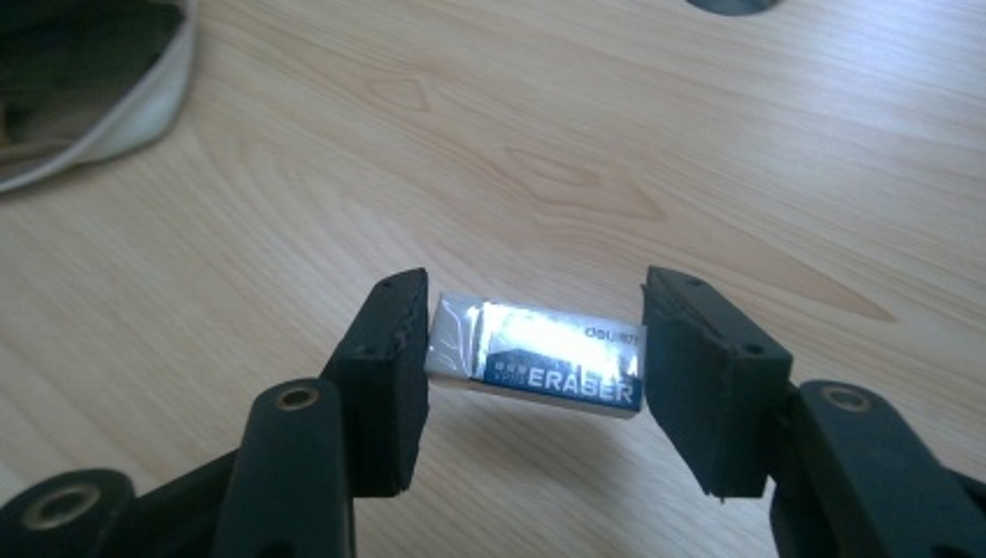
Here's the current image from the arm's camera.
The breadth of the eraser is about 0.015m.
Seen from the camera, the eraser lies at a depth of 0.083m.
